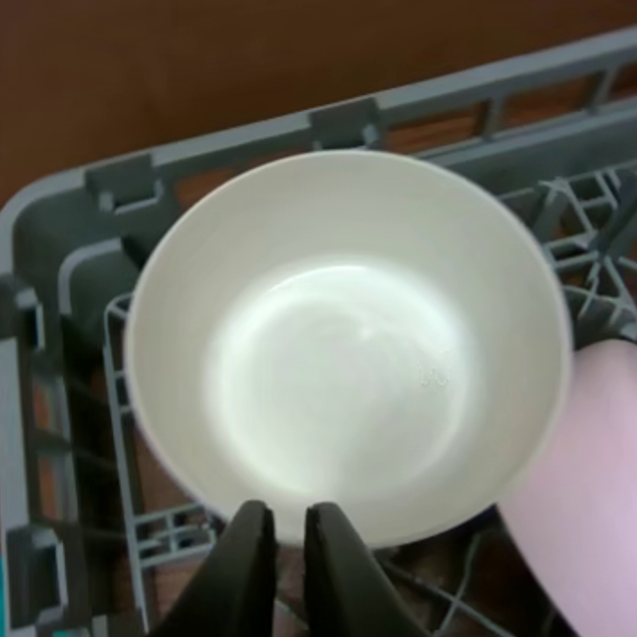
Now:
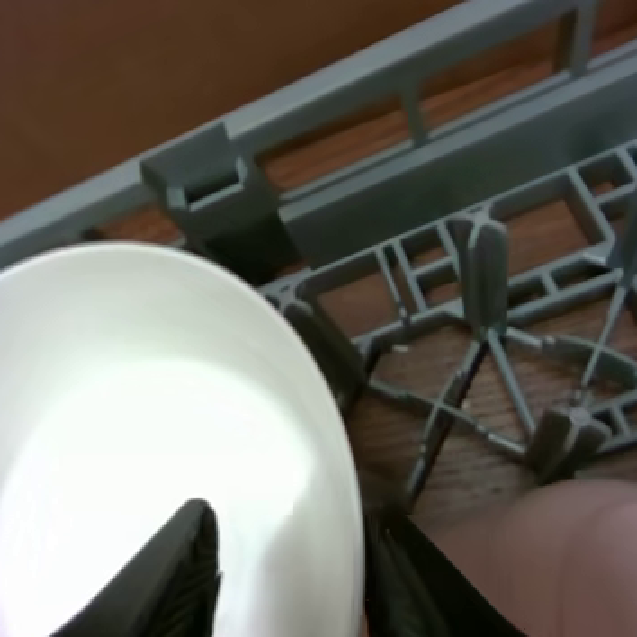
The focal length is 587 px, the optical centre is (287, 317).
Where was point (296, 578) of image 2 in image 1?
[458, 383]
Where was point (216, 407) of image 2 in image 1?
[398, 277]
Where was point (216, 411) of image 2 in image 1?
[398, 280]
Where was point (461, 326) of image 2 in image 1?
hidden
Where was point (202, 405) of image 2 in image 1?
[387, 276]
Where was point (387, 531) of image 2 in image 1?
on the gripper
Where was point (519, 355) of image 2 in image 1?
hidden
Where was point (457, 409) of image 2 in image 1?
hidden
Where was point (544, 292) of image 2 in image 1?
hidden
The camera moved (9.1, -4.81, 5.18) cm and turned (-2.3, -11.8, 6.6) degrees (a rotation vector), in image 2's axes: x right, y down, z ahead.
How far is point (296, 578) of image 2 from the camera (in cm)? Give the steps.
Match in image 1: (458, 383)
Lens distortion: small
Without the rotation = (458, 383) rotated by (2.3, 11.8, -6.6) degrees = (604, 335)
Shift in x = 604 - 296 = 308 px
Pixels from centre = 604 - 287 = 317 px
Depth = (focal length * move right - pixels from centre * move ahead) / shift = (587 * 9.1 - 317 * 5.18) / 308 = (5341.7 - 1642.06) / 308 = 3699.64 / 308 = 12.0 cm
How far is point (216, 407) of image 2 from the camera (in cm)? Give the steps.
Match in image 1: (398, 277)
Lens distortion: small
Without the rotation = (398, 277) rotated by (2.3, 11.8, -6.6) degrees = (523, 229)
Shift in x = 523 - 216 = 307 px
Pixels from centre = 523 - 287 = 236 px
Depth = (focal length * move right - pixels from centre * move ahead) / shift = (587 * 9.1 - 236 * 5.18) / 307 = (5341.7 - 1222.48) / 307 = 4119.22 / 307 = 13.4 cm
